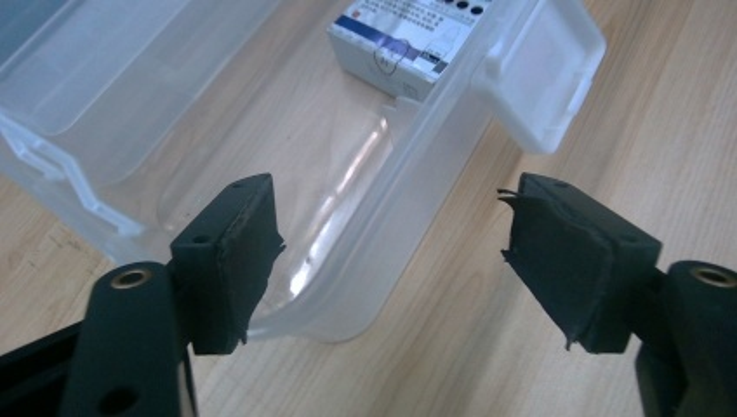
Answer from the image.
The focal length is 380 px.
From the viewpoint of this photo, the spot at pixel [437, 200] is 0.22 m away.
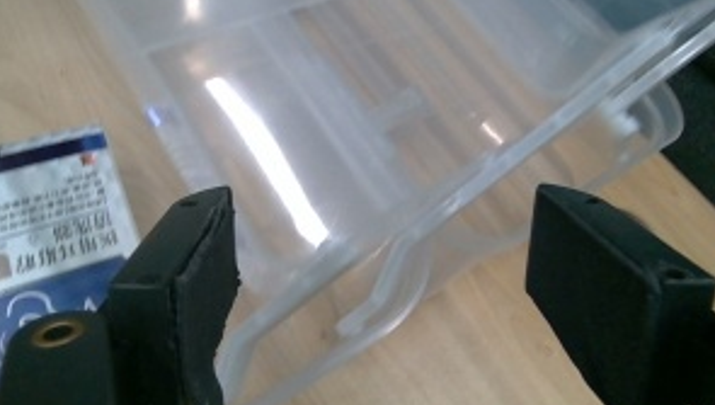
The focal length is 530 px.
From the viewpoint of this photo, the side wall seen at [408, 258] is 0.29 m away.
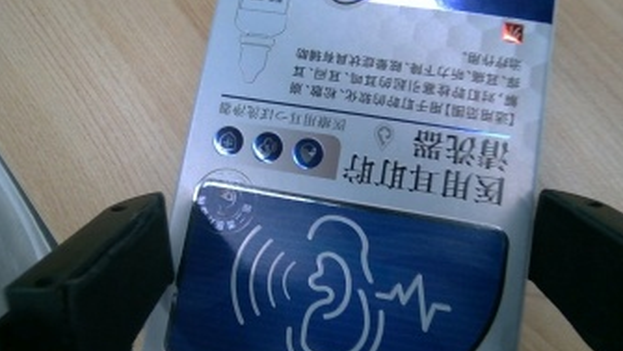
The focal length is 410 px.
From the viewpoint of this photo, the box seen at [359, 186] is 0.10 m away.
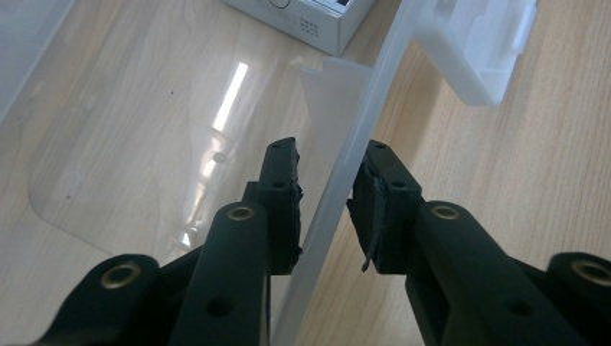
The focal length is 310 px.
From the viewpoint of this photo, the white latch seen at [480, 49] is 0.11 m away.
